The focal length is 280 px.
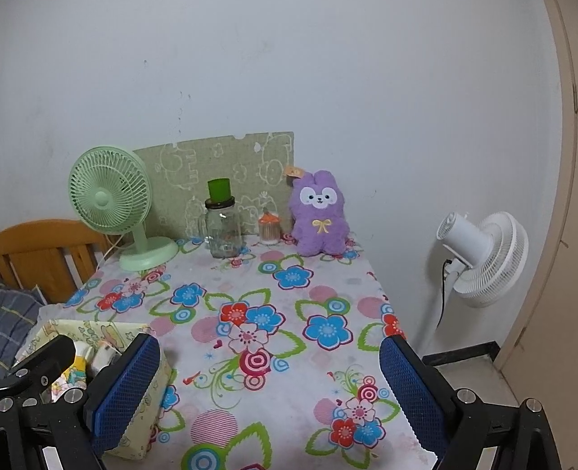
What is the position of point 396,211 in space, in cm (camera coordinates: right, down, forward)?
(31.9, -7.4, 78.1)

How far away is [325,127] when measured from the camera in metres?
0.687

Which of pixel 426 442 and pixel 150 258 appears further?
pixel 150 258

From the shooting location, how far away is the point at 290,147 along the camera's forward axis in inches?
27.89

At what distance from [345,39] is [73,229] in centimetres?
100.4

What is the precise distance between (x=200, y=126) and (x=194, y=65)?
0.174 meters

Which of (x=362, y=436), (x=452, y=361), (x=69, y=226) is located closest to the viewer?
(x=362, y=436)

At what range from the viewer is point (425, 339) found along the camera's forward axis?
0.992 metres

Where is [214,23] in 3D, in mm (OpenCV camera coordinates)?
(-179, -565, 556)

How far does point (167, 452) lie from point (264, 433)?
0.121m

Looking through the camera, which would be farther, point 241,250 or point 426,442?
point 241,250

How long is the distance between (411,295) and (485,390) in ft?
2.361

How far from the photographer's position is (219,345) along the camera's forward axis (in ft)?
1.312

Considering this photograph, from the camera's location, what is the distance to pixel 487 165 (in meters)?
0.723

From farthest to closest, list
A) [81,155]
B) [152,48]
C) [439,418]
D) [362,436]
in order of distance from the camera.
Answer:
[152,48], [81,155], [362,436], [439,418]

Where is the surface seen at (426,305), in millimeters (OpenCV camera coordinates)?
(519, 249, 921)

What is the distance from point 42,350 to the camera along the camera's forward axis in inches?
3.47

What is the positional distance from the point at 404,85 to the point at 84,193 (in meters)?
0.841

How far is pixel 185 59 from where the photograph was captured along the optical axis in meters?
0.592

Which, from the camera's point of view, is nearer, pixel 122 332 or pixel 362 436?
pixel 362 436

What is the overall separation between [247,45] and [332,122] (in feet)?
0.997

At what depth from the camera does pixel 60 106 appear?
0.587 m

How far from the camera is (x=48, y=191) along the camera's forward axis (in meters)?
0.690
